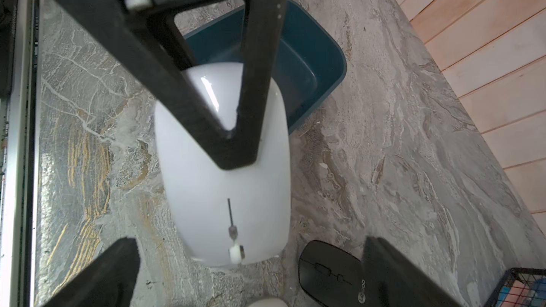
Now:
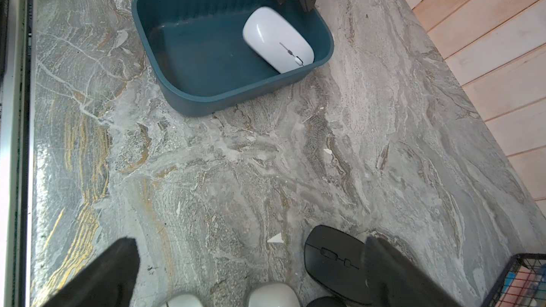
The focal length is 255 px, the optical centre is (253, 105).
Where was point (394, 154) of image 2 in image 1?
[390, 167]
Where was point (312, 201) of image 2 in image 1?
[307, 216]
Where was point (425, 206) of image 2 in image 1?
[420, 220]
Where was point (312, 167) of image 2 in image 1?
[308, 181]
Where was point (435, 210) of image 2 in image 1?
[429, 223]
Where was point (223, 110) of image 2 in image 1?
hidden
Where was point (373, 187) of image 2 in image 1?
[368, 201]
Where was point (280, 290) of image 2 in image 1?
[275, 304]
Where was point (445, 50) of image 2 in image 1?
[442, 62]
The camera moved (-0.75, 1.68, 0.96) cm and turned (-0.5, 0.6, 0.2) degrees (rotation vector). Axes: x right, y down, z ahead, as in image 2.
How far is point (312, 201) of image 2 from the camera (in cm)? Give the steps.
Match in image 1: (307, 216)
Lens distortion: small, but non-square pixels can throw off triangulation
Estimated depth ≈ 31.4 cm
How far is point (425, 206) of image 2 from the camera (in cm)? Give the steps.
Match in image 1: (420, 220)
Lens distortion: small, but non-square pixels can throw off triangulation
Estimated depth ≈ 36.2 cm
